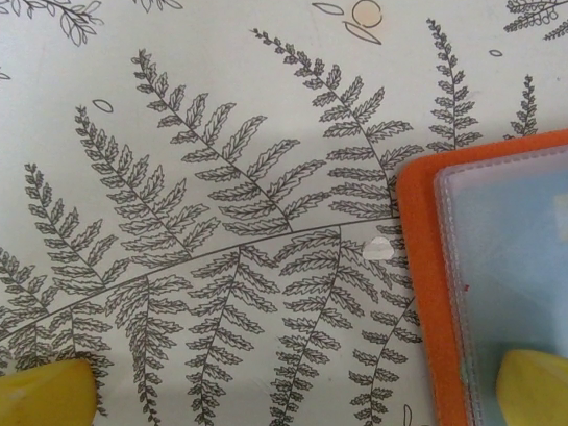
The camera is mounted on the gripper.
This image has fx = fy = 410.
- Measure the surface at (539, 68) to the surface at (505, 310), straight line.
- Looks like 6.1 centimeters.
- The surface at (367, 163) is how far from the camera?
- Approximately 9.9 centimeters.
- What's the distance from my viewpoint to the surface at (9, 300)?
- Looks like 9.5 centimeters.
